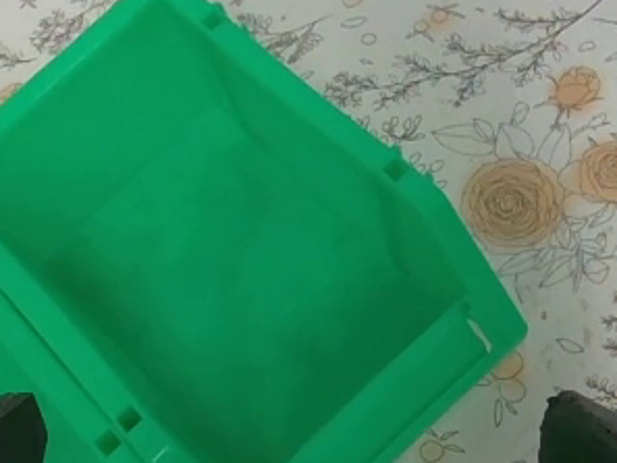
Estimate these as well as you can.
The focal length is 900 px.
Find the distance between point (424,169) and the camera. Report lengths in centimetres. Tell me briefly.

The photo places point (424,169) at a depth of 36.9cm.

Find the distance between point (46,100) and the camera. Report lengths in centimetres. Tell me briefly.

The photo places point (46,100) at a depth of 32.2cm.

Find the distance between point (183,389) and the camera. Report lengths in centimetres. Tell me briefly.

The photo places point (183,389) at a depth of 35.0cm.

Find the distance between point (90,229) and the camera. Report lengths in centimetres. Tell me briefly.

The photo places point (90,229) at a depth of 38.0cm.

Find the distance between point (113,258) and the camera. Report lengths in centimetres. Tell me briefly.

The photo places point (113,258) at a depth of 37.6cm.

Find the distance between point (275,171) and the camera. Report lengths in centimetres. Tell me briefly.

The photo places point (275,171) at a depth of 37.8cm.

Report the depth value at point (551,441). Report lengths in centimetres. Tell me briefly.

From the viewpoint of this photo, point (551,441) is 14.1cm away.

